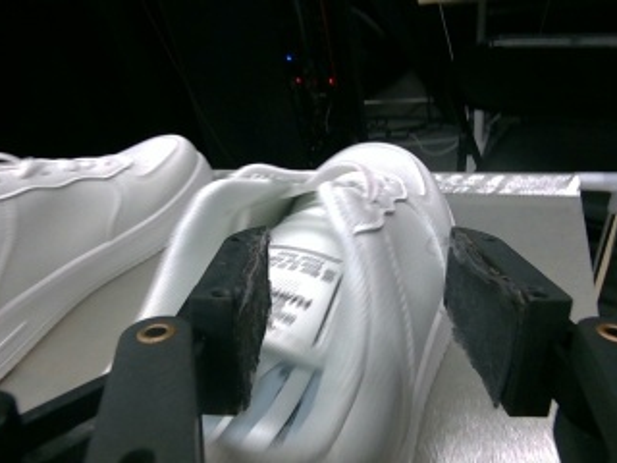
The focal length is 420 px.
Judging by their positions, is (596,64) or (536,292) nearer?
(536,292)

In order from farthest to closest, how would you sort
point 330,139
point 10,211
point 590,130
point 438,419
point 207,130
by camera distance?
point 330,139 → point 207,130 → point 590,130 → point 10,211 → point 438,419

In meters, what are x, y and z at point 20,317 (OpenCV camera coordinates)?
(-0.169, 0.051, 0.250)

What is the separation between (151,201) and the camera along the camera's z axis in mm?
317

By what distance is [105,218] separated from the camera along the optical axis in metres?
0.289

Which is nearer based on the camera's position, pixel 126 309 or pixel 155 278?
pixel 126 309

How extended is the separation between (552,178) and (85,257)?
1.037ft

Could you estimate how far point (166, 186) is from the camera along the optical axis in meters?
0.330

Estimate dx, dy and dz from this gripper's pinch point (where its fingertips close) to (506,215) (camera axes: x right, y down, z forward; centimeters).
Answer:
(11.4, -1.7, 15.1)

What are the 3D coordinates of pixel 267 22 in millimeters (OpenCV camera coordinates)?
(-160, -815, 1631)

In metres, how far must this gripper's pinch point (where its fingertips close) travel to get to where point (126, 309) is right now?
0.220

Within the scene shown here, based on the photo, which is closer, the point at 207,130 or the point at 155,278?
the point at 155,278

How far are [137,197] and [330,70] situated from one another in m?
1.902

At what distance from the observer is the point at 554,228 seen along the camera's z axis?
0.796 feet

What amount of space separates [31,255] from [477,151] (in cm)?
98.7

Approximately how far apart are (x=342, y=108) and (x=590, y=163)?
1278mm

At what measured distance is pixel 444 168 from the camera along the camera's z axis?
178.7cm

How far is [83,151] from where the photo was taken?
1379mm

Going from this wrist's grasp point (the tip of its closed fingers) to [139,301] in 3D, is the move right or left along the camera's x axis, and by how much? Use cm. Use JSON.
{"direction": "left", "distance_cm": 12.6}

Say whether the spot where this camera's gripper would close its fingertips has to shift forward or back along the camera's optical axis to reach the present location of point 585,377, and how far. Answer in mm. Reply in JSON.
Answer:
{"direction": "back", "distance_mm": 52}

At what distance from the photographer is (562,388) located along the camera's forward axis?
6.7 centimetres

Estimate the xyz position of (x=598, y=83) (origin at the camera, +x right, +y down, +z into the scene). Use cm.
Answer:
(46.6, -23.7, 65.3)

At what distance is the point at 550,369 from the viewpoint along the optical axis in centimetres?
7.0

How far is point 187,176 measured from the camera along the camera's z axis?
351 mm

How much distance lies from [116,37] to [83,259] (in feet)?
4.372

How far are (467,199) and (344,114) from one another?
1.840m

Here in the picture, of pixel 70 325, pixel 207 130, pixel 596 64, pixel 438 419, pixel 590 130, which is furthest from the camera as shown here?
pixel 207 130
